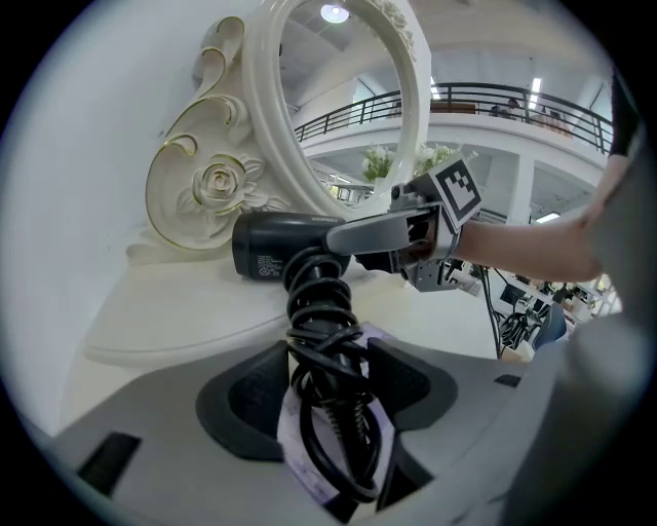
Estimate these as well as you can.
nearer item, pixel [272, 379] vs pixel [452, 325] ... Pixel [272, 379].
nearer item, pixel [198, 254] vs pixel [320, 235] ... Pixel [320, 235].
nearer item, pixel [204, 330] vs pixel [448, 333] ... Pixel [204, 330].
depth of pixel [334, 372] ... 7.2 centimeters.
